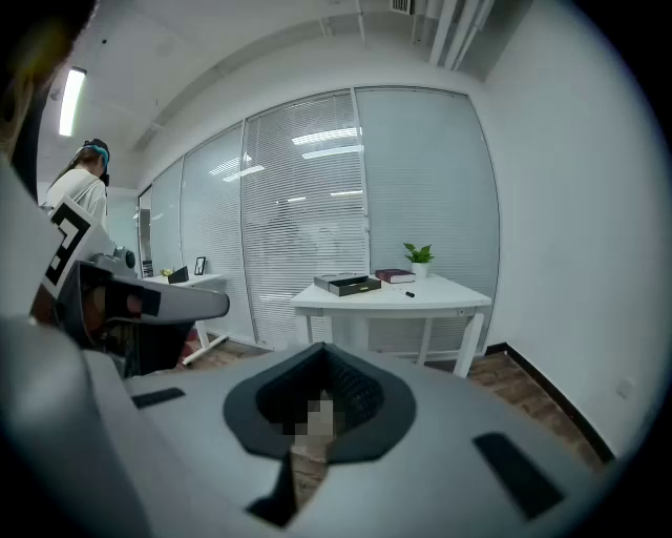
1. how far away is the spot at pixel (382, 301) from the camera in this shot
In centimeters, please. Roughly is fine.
Approx. 57 centimeters
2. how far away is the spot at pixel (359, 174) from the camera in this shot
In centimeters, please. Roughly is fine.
Approx. 105 centimeters
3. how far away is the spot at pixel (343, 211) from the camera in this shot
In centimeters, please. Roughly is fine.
Approx. 111 centimeters
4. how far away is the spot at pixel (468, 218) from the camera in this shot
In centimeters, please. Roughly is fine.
Approx. 93 centimeters
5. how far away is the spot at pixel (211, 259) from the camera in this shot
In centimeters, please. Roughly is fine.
Approx. 139 centimeters
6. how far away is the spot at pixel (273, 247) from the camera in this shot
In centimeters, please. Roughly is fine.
Approx. 126 centimeters
